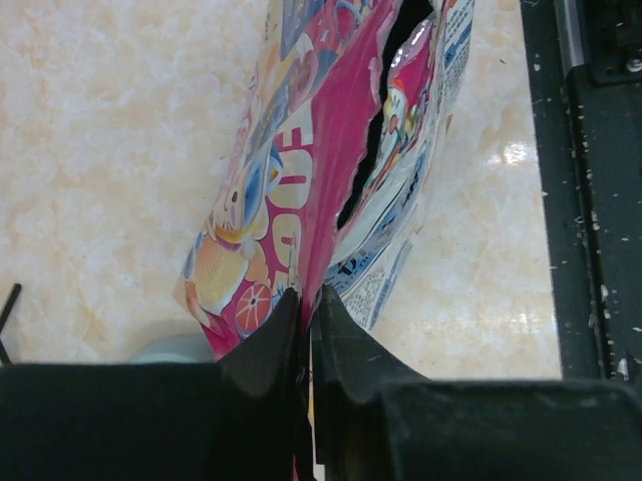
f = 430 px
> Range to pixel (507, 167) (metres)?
Roughly 0.405 metres from the viewpoint.
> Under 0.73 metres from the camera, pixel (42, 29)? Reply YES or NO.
YES.
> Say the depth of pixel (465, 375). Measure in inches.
Looks like 15.3 inches.
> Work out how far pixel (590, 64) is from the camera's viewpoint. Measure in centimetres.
Looks like 39.8 centimetres.
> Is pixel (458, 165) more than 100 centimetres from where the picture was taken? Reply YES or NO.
NO.
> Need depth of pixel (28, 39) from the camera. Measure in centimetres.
Approximately 49.2 centimetres.
